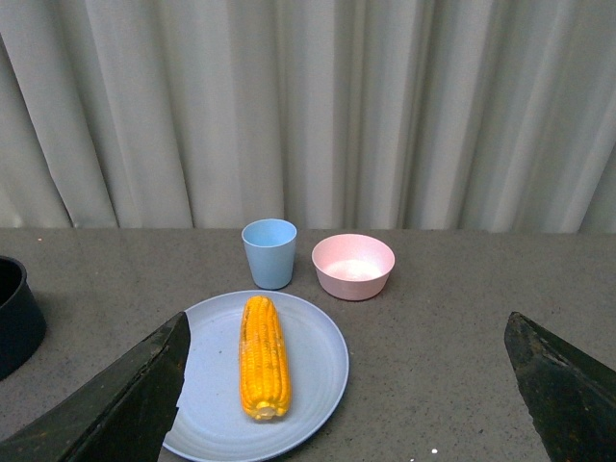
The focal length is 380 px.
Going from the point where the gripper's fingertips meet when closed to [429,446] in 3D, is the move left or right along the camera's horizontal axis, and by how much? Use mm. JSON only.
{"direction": "right", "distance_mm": 105}

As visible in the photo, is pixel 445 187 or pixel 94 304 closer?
pixel 94 304

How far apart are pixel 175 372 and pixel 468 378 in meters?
0.411

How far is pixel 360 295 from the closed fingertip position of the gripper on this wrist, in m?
0.437

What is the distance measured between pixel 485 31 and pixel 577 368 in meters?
0.607

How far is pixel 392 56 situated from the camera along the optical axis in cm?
58.0

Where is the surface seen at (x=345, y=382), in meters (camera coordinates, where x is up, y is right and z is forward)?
(-0.148, 0.037, 0.385)

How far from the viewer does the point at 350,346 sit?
0.466 metres

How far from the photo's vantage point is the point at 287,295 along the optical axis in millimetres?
502

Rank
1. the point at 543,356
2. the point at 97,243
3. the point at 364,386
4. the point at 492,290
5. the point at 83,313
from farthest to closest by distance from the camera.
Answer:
the point at 97,243, the point at 492,290, the point at 83,313, the point at 364,386, the point at 543,356

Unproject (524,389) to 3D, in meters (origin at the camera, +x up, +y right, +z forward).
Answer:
(-0.037, 0.052, 0.091)

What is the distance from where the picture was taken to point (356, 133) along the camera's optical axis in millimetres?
662

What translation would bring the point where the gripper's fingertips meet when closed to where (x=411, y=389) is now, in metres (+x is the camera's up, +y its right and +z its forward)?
(-0.143, 0.103, 0.311)

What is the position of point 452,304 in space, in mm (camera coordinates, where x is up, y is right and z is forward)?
(-95, 199, 529)

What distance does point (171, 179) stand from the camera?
666 mm

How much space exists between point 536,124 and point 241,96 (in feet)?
1.545

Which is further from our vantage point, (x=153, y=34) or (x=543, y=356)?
(x=153, y=34)

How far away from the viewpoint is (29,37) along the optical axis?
21.06 inches

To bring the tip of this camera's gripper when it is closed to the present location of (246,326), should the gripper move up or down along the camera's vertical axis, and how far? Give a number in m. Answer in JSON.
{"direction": "down", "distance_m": 0.080}

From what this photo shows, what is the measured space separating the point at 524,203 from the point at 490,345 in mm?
349

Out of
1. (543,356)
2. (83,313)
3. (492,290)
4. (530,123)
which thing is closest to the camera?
(543,356)

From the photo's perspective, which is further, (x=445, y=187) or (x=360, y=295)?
(x=445, y=187)

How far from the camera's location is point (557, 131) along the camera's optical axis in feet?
2.095

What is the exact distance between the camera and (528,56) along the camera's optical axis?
0.578 m

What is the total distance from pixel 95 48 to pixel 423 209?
23.48 inches

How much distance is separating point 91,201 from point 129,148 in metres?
0.138

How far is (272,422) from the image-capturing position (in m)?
0.373
